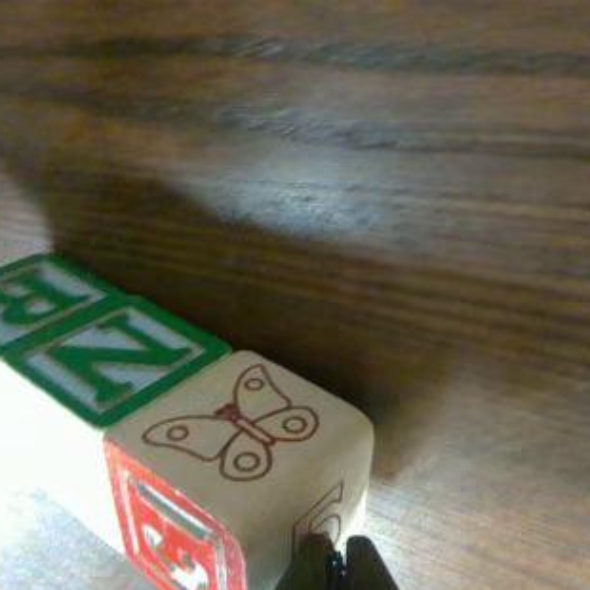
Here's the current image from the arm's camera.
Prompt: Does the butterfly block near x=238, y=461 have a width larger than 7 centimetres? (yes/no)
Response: No.

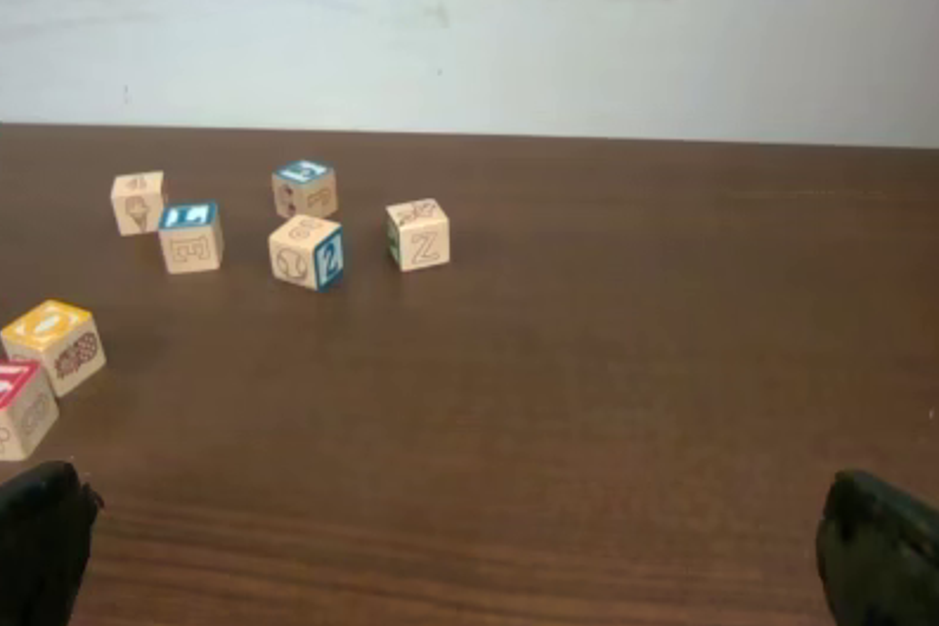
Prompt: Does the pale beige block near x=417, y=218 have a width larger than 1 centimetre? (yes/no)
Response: Yes.

